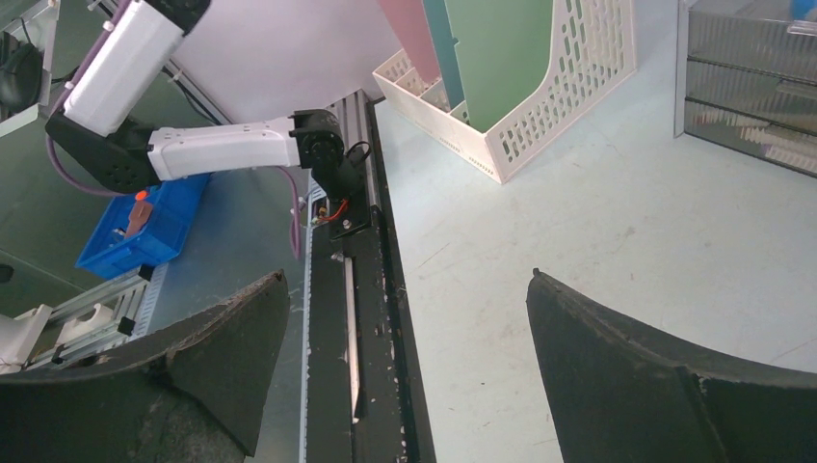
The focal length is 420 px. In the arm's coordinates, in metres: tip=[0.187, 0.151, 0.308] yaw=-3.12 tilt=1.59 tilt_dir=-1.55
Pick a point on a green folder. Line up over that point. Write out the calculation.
Green folder: at (500, 29)
Going straight down, the gripper lands at: (551, 453)
Offset right in the picture ≈ 0.056 m, ignoring height (the point only appears left of the landing spot because of the viewpoint)
Offset up in the picture ≈ 0.385 m
Picture right, in the arm's axes = (cos(yaw), sin(yaw)) = (cos(-3.12), sin(-3.12)) = (-1.000, -0.022)
Picture up, in the arm's axes = (-sin(yaw), cos(yaw)) = (0.022, -1.000)
Move = offset right · picture right + offset up · picture up = 0.056 · (-1.000, -0.022) + 0.385 · (0.022, -1.000) = (-0.048, -0.386) m
New position = tip + move = (0.187, 0.151) + (-0.048, -0.386) = (0.139, -0.235) m
Length of the move = √((-0.048)² + (-0.386)²) = 0.389 m
Lined up to begin with (within 0.02 m)? 0.389 ≥ 0.02, so no
